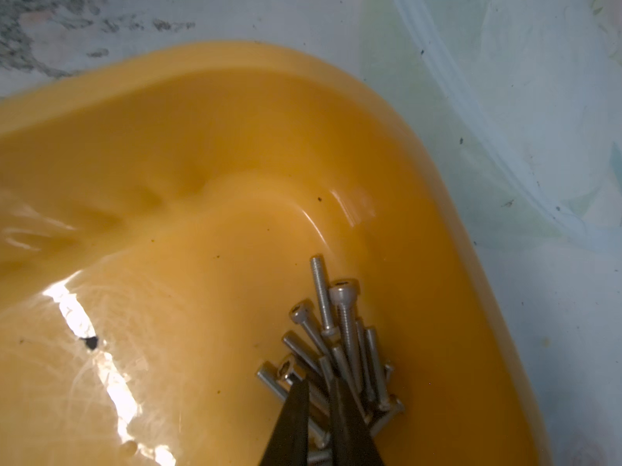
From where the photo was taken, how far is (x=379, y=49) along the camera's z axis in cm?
14.4

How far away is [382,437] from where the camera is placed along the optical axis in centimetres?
12.3

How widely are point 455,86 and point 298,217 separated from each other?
12.2 centimetres

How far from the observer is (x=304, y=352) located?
0.117 meters

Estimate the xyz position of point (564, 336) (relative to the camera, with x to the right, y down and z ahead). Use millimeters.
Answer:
(165, 63, 168)

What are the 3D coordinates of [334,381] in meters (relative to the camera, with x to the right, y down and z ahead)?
(0.008, 0.048, 0.090)

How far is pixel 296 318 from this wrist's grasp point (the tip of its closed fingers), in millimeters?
29

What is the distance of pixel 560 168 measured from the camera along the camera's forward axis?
0.572 ft

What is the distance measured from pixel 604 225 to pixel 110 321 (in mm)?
298

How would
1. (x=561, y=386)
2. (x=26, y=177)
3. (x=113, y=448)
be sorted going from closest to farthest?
(x=26, y=177)
(x=113, y=448)
(x=561, y=386)

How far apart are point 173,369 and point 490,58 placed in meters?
0.233

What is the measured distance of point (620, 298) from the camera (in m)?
0.184

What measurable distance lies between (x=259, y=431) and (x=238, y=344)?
0.037m

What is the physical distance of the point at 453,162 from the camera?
15.2cm

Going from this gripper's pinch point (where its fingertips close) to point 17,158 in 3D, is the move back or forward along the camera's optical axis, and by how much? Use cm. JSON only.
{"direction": "back", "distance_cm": 3.3}

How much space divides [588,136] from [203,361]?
0.900 ft

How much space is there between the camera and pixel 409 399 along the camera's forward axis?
12.2 cm

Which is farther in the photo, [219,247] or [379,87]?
[379,87]

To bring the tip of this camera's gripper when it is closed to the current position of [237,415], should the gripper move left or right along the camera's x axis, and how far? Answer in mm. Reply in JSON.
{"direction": "left", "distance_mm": 33}

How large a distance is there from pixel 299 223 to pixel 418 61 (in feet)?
0.368

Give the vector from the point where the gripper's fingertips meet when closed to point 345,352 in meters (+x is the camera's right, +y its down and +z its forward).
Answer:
(0.015, -0.002, 0.025)

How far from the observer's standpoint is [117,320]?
101 mm

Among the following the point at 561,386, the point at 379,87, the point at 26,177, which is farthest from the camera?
the point at 561,386

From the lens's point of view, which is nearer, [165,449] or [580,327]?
[165,449]

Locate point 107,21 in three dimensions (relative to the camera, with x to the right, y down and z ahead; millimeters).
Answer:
(-84, -82, 111)

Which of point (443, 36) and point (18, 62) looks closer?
point (18, 62)

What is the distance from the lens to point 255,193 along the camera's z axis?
0.116 m
